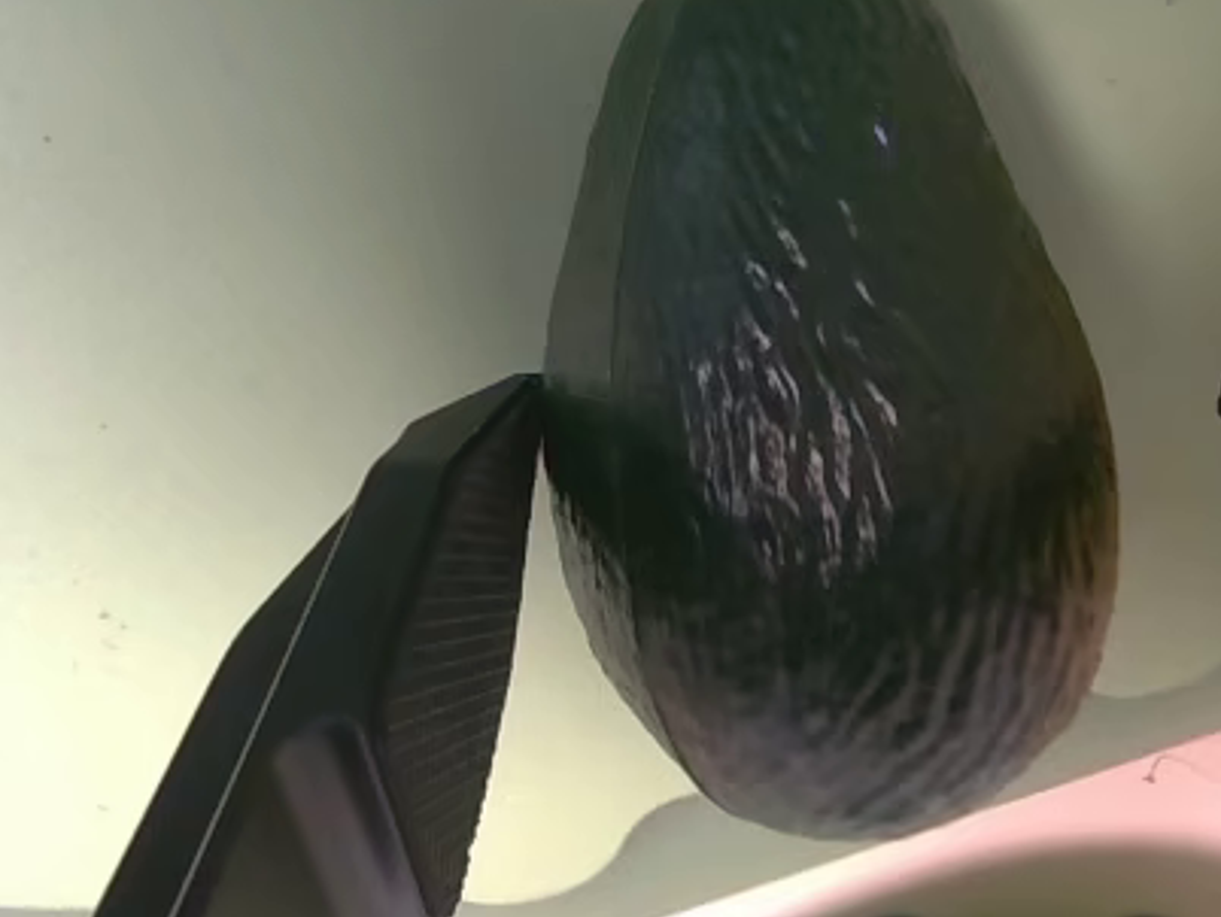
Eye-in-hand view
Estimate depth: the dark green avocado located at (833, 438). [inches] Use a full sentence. The camera is separated from the dark green avocado located at (833, 438) by 4.2 inches.
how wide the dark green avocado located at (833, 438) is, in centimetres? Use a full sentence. The span of the dark green avocado located at (833, 438) from edge to edge is 5.5 centimetres.
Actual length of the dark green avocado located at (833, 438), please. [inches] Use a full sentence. The estimated length of the dark green avocado located at (833, 438) is 3.5 inches.
